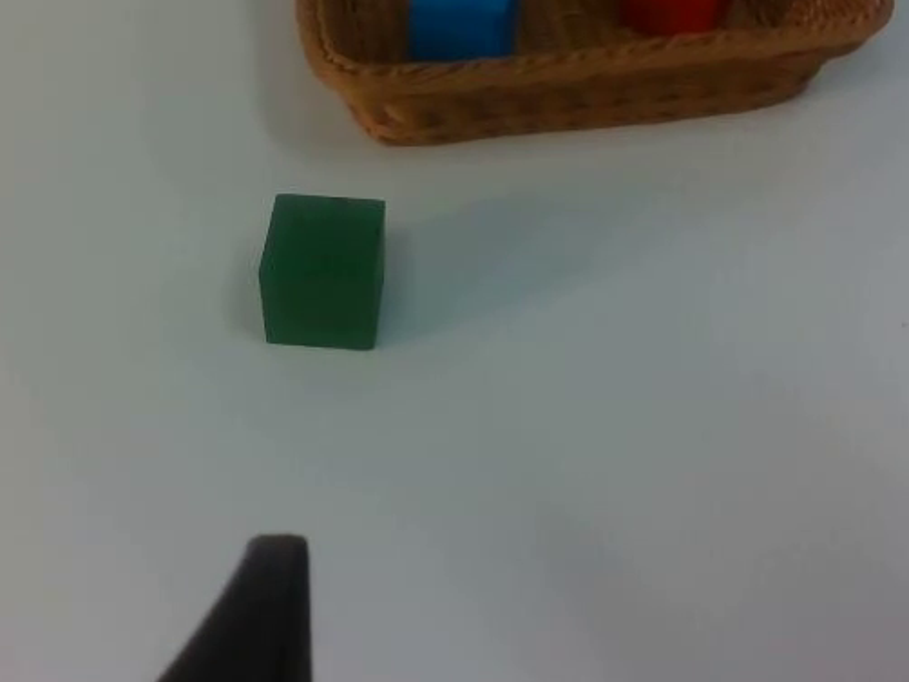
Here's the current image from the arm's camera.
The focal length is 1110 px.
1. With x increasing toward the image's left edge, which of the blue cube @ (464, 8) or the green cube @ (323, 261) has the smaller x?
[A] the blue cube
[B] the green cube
[A]
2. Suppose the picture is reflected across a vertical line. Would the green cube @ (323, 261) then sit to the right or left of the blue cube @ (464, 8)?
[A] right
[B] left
[A]
